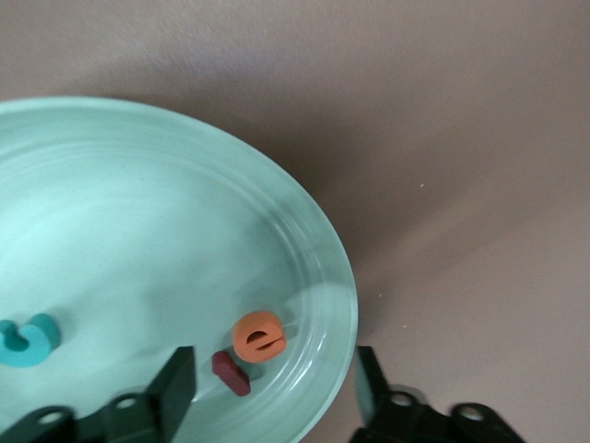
- Which one is farther, camera-wise: the spot at pixel [574, 358] or the spot at pixel [132, 285]?
- the spot at pixel [574, 358]
- Which one is farther, camera-wise: the spot at pixel [557, 368] or the spot at pixel [150, 290]?
- the spot at pixel [557, 368]
- Which one is farther, camera-wise: the spot at pixel [343, 413] or the spot at pixel [114, 166]?
- the spot at pixel [343, 413]
- Estimate how far from the lens the spot at pixel [96, 29] is. Give it in cm. Roughly is fine.
- 13 centimetres
- Based on this photo, what's the distance between the spot at pixel [150, 290] and the spot at pixel [557, 368]? Give it in cm. Roughly is fine.
- 27 centimetres
